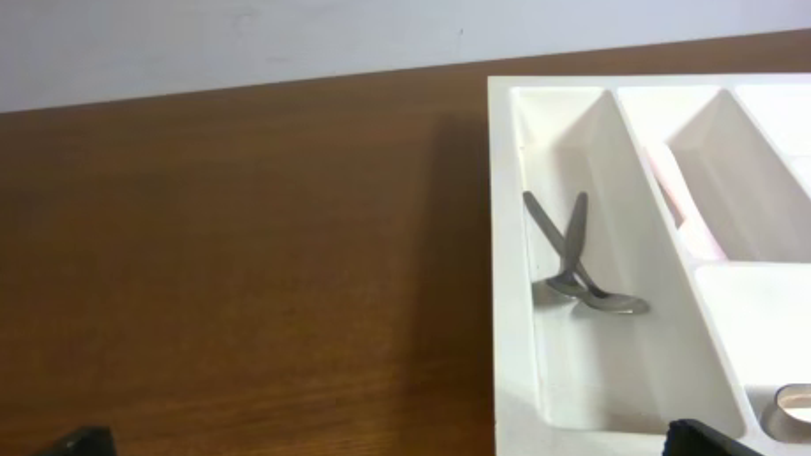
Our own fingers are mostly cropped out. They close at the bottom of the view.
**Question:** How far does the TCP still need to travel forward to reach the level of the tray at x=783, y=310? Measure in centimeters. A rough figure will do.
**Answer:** 17cm or so.

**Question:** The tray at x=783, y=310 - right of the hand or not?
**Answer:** yes

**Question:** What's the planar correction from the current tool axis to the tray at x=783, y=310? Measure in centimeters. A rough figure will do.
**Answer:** The gripper should go 19cm right and 8cm down.

